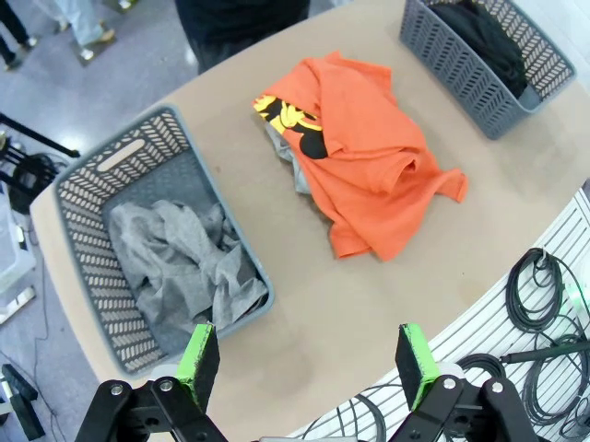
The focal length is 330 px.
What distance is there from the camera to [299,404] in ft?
1.451

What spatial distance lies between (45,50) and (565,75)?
284.8 centimetres

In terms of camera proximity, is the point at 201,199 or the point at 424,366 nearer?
the point at 424,366

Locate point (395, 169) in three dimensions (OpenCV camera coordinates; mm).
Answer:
(136, -69, 433)

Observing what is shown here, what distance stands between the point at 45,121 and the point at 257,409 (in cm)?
205.9

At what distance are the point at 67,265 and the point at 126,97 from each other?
4.518 ft

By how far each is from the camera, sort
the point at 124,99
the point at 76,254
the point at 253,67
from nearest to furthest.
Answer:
the point at 76,254
the point at 253,67
the point at 124,99

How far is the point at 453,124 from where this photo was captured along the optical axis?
0.523 meters

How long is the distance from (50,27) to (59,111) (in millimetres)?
1018

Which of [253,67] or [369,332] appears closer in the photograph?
[369,332]

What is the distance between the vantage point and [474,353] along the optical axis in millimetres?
576

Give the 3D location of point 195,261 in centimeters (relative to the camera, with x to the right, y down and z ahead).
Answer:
(-12.9, 5.2, 42.3)

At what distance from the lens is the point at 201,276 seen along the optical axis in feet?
1.382

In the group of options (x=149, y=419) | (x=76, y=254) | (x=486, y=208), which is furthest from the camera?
(x=486, y=208)

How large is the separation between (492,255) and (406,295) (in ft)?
0.543

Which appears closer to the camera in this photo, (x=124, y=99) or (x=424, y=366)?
(x=424, y=366)

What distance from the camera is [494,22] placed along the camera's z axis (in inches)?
18.61

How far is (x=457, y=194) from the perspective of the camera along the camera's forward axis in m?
0.488

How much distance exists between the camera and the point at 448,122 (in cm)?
52.5

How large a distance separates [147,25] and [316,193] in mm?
1904

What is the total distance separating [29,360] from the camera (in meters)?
1.303

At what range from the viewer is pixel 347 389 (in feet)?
1.457

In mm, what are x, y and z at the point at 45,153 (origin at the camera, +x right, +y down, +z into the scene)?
(-1425, -389, 1515)
